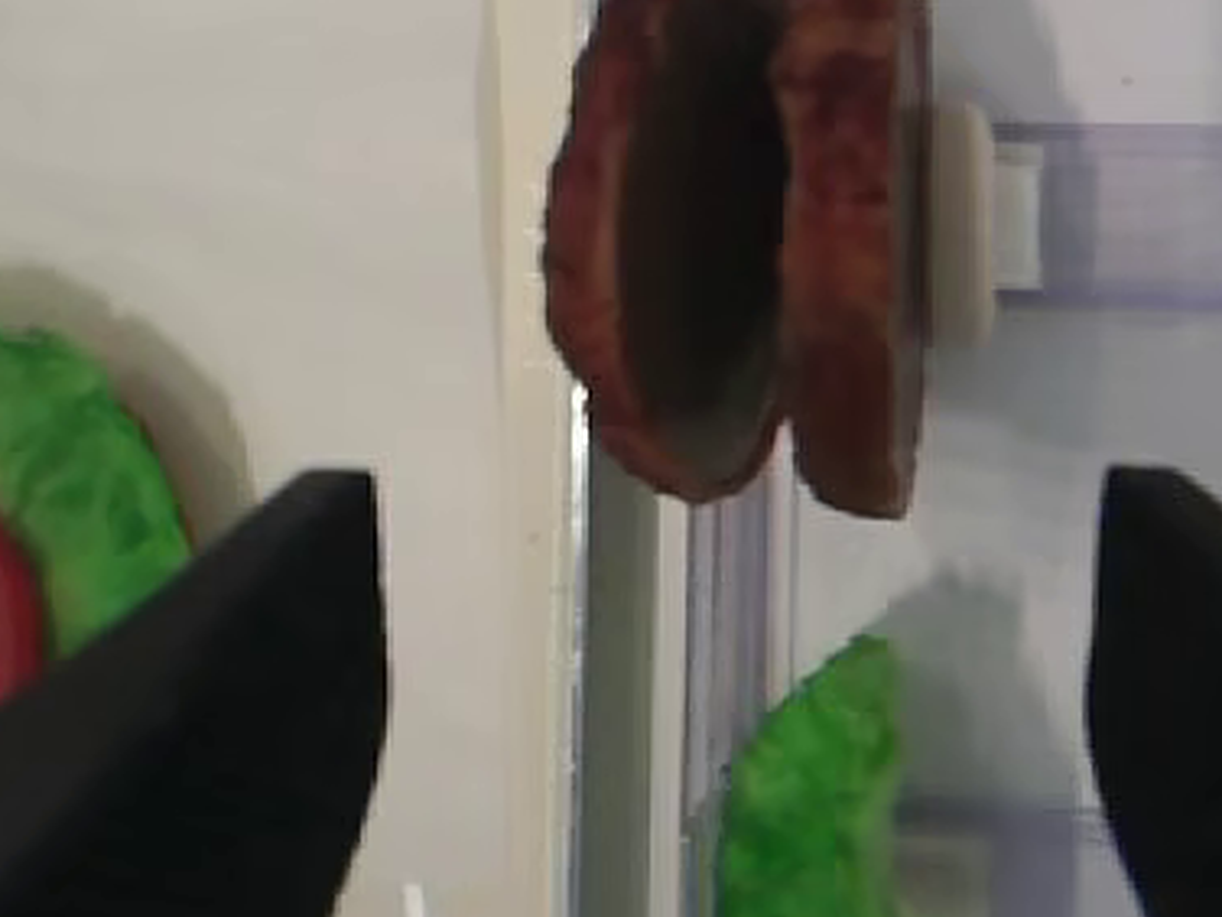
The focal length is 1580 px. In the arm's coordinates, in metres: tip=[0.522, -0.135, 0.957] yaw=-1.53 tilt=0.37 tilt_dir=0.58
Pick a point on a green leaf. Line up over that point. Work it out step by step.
Green leaf: pixel (807, 895)
Where the gripper would land: (860, 398)
Gap right in the image ≈ -0.016 m
Gap up in the image ≈ -0.099 m
Image right, in the arm's axes = (cos(yaw), sin(yaw)) = (cos(-1.53), sin(-1.53)) = (0.041, -0.999)
Image up, in the arm's axes = (-sin(yaw), cos(yaw)) = (0.999, 0.041)
Move = gap right × image right + gap up × image up = -0.016 × (0.041, -0.999) + (-0.099) × (0.999, 0.041) = (-0.100, 0.012) m
Goal = tip + move = (0.522, -0.135) + (-0.100, 0.012) = (0.422, -0.123) m
Length of the move = √((-0.100)² + 0.012²) = 0.101 m
Lined up already (within 0.02 m)? 0.101 ≥ 0.02, so no
